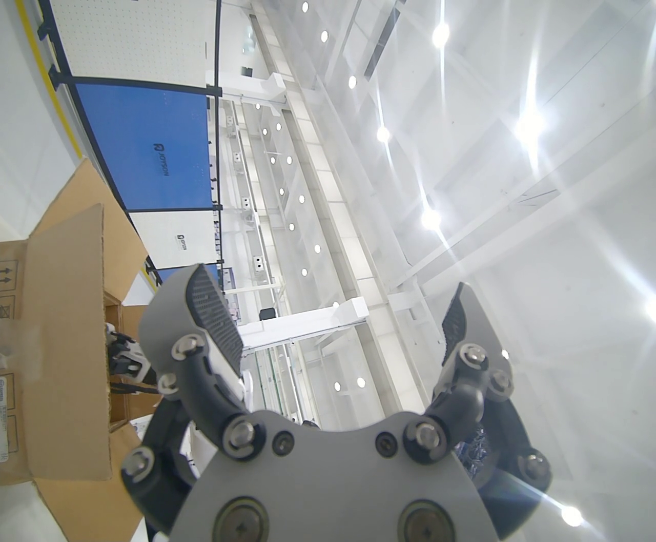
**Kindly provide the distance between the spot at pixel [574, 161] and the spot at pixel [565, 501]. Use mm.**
Best guess: 4581 mm.

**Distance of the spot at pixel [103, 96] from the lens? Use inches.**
Looks like 67.2 in.

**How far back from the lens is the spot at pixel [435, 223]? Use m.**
I'd say 4.292 m.

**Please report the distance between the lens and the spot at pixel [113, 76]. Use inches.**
About 64.4 in from the camera.

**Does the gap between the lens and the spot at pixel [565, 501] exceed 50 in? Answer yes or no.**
Yes

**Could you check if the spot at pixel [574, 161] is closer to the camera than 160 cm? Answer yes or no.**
No

